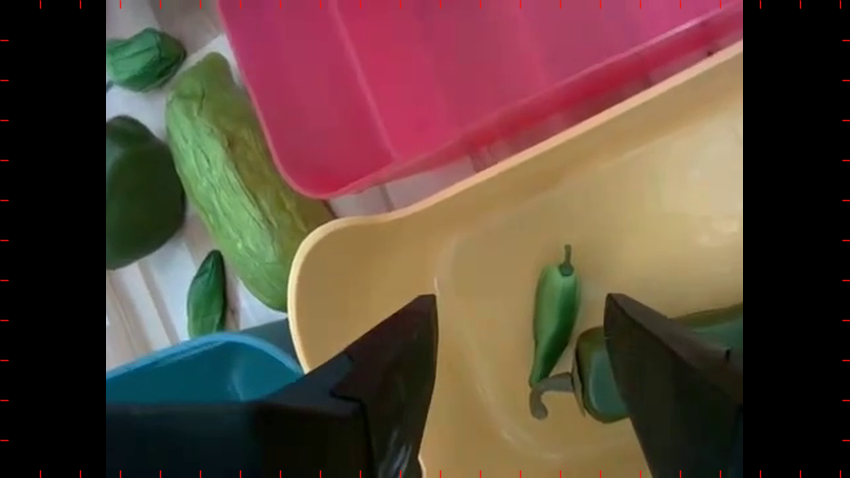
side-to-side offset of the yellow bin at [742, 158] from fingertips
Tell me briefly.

Roughly 3.3 inches right.

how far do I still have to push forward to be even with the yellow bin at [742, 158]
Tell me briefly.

2.4 inches forward.

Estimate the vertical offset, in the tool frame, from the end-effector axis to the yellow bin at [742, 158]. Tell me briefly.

Nudge it 1.2 inches up.

